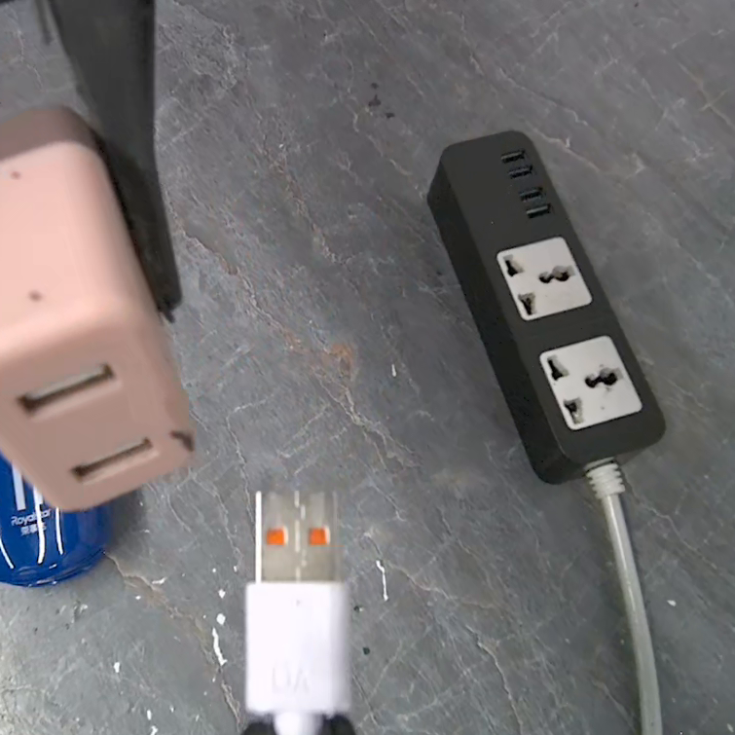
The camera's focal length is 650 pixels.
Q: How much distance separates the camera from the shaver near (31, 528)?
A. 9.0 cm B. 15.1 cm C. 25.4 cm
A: C
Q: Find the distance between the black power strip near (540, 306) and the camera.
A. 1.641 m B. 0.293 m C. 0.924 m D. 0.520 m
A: B
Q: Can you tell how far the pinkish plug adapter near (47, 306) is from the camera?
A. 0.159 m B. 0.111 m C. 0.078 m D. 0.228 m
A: C
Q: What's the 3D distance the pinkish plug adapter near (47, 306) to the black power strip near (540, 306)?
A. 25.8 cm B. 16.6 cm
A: A
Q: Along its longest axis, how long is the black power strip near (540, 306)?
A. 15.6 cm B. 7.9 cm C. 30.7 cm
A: A
